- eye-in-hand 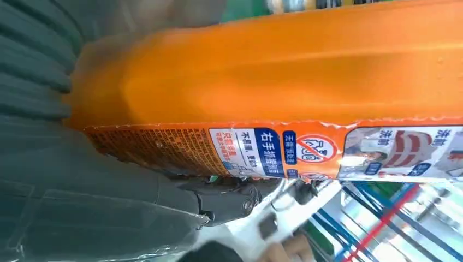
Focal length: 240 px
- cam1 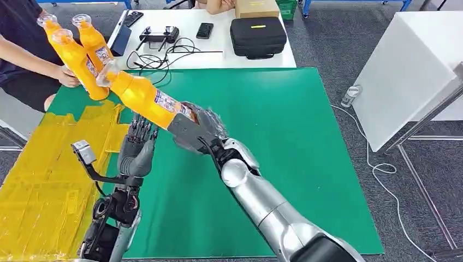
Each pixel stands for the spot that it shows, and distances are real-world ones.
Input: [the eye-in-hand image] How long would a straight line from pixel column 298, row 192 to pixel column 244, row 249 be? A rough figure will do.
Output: approx 0.30 metres
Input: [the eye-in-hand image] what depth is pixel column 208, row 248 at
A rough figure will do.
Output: Around 0.72 metres.
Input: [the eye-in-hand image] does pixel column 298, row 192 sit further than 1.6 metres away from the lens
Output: No
